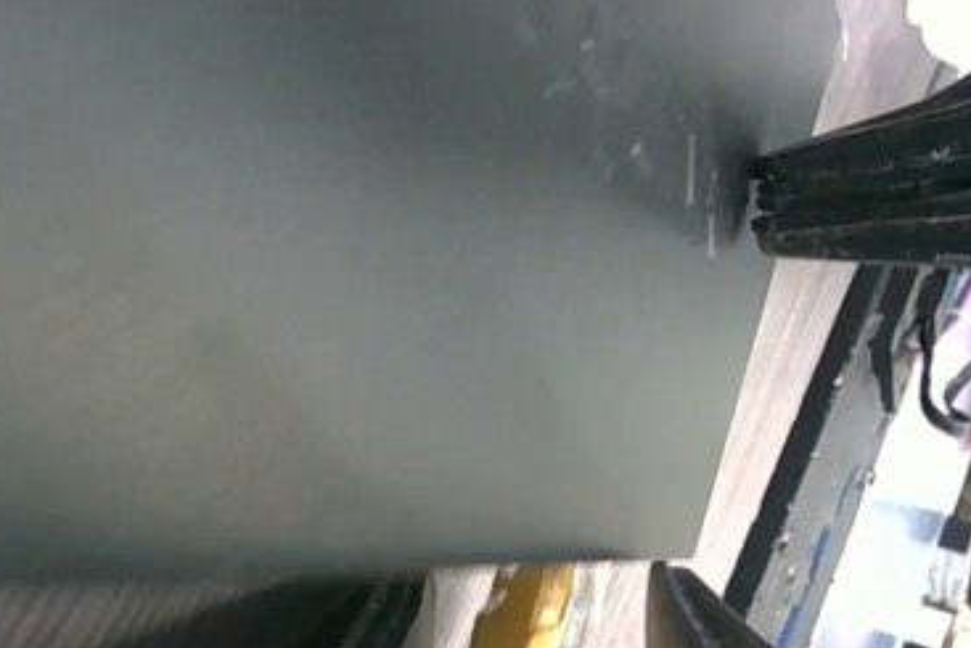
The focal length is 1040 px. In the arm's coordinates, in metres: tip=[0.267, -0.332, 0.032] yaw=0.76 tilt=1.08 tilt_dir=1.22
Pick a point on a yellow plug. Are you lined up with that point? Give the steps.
Yellow plug: at (522, 620)
Spot straight below the gripper: (534, 574)
Error right in the picture ≈ -0.004 m
Error up in the picture ≈ -0.006 m
Picture right, in the arm's axes = (cos(yaw), sin(yaw)) = (cos(0.76), sin(0.76)) = (0.725, 0.689)
Picture up, in the arm's axes = (-sin(yaw), cos(yaw)) = (-0.689, 0.725)
Move = error right * picture right + error up * picture up = -0.004 * (0.725, 0.689) + (-0.006) * (-0.689, 0.725) = (0.001, -0.007) m
Goal = tip + move = (0.267, -0.332) + (0.001, -0.007) = (0.268, -0.339) m
Length of the move = sqrt(0.001^2 + (-0.007)^2) = 0.007 m
Lined up (within 0.02 m)? 0.007 < 0.02, so yes
